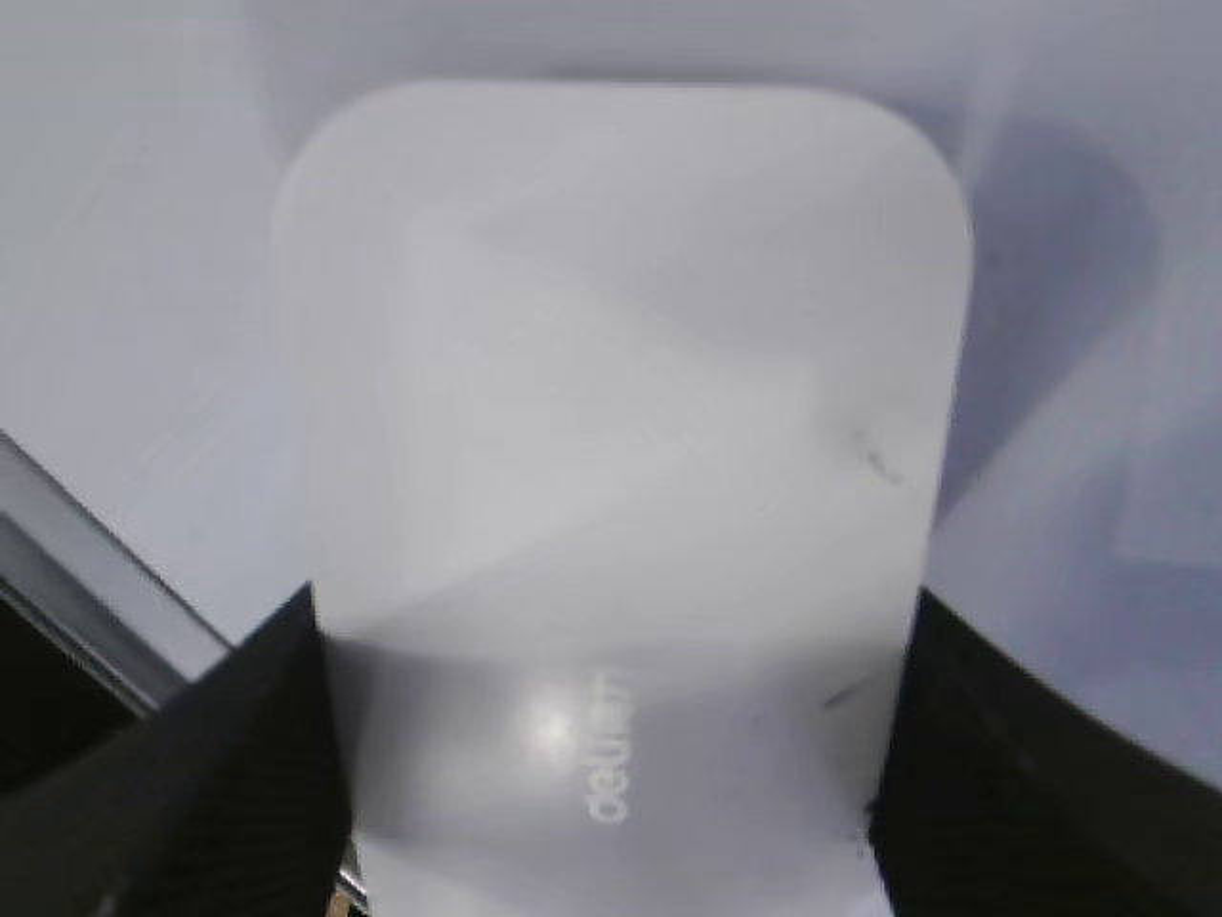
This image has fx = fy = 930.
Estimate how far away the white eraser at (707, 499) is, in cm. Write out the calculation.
Physical size ≈ 6.0 cm
Edges: (306, 499), (934, 499)
Apparent size = 934 - 306 = 628 px
Depth = focal length * physical size / apparent size = 930 * 6.0 / 628 = 8.9 cm
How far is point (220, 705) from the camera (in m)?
0.08
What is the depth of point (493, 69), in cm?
11.2
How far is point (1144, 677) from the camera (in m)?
0.14
